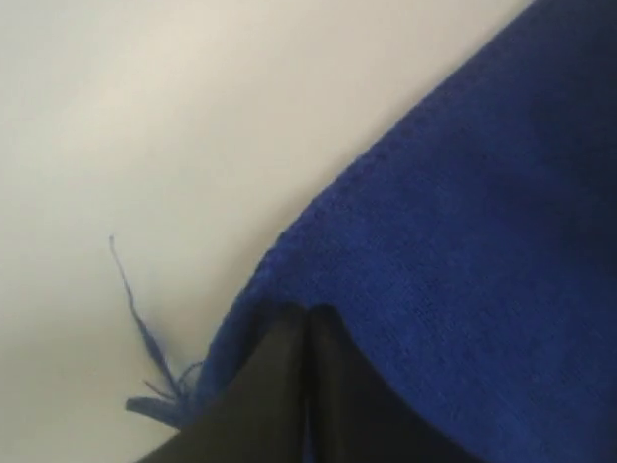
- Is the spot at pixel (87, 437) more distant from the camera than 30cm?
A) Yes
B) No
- B
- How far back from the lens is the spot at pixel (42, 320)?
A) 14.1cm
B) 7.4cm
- A
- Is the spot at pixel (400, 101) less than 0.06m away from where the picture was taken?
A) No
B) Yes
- A
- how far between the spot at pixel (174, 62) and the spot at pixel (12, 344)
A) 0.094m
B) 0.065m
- A
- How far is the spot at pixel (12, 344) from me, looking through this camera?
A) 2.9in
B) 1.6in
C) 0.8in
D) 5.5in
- D
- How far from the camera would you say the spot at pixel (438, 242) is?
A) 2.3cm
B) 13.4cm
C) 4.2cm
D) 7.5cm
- B
